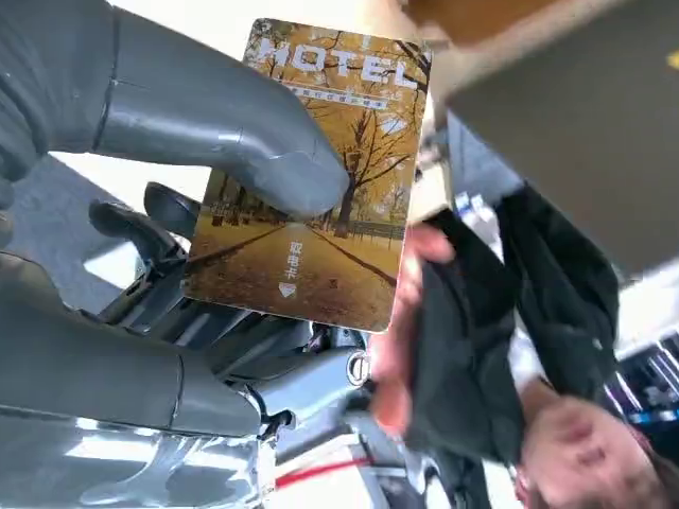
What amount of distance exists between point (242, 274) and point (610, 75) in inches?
14.79

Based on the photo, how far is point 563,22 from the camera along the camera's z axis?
1.368ft

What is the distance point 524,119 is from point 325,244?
31.6cm

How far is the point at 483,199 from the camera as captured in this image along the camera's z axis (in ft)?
2.300

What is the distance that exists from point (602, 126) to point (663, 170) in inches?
2.32

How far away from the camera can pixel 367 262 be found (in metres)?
0.122

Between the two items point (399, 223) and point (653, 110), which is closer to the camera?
point (399, 223)

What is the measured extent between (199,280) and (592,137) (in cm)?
32.4

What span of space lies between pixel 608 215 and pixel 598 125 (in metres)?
0.087

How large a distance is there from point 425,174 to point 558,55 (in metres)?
0.202

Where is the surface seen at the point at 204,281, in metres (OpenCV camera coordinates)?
(-0.036, 0.007, 0.122)

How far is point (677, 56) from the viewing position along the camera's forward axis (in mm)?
353

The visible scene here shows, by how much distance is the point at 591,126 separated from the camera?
345mm

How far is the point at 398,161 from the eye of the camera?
0.123 metres

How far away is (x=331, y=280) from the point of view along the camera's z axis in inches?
4.78

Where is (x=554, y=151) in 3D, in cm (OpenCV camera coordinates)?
(16.0, -7.7, 34.5)

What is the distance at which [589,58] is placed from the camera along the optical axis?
15.32 inches

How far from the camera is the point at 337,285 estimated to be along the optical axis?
12.1cm

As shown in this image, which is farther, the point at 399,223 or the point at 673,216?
the point at 673,216

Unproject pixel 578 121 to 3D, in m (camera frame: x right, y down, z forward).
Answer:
(0.183, -0.102, 0.353)
